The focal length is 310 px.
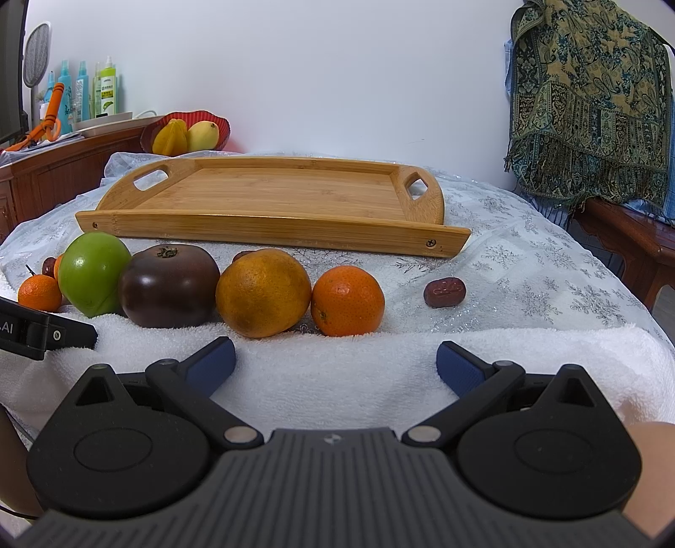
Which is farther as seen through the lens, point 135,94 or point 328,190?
point 135,94

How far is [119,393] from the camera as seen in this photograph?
6.2 centimetres

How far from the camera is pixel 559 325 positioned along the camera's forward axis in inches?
7.25

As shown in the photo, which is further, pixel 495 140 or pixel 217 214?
pixel 495 140

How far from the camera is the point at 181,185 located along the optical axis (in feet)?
1.23

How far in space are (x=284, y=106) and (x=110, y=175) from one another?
45.1cm

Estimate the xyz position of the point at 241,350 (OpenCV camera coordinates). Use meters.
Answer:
(-0.046, 0.040, 0.148)

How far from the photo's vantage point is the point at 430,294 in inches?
7.67

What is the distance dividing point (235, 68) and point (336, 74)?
0.27m

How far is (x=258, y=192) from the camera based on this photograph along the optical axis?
0.35m

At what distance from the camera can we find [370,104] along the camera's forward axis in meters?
0.69

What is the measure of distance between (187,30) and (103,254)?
84.0 centimetres

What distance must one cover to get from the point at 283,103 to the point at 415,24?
39.4 centimetres

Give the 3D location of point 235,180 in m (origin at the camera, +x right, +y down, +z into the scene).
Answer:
(-0.131, -0.118, 0.390)

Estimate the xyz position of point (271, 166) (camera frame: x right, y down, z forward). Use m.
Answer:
(-0.096, -0.159, 0.459)

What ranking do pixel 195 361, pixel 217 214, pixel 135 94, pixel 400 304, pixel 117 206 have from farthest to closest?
pixel 135 94 > pixel 117 206 > pixel 217 214 > pixel 400 304 > pixel 195 361

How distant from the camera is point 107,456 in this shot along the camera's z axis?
0.133ft

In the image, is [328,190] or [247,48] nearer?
[328,190]

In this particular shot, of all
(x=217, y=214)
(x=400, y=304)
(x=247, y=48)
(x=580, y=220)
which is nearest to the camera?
(x=400, y=304)

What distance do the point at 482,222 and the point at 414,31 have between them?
1.912 ft

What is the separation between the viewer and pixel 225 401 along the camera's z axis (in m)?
0.12

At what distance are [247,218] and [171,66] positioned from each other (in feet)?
2.61

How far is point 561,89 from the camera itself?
0.47 metres
